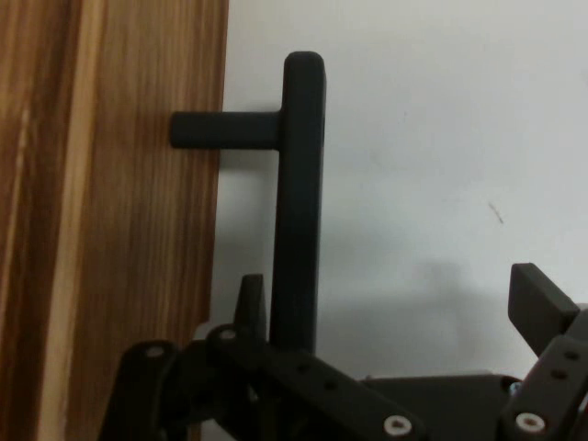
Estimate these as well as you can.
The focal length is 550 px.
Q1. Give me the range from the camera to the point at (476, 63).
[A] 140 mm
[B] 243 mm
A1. [B]

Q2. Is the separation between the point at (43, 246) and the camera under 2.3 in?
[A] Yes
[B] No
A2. [B]

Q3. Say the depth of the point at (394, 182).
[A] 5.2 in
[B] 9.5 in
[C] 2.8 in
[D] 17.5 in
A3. [B]

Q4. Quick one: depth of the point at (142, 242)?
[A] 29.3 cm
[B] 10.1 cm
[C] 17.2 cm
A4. [C]

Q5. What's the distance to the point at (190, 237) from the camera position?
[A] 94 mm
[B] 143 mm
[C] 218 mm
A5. [C]

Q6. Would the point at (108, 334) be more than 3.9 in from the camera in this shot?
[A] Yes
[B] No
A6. [A]

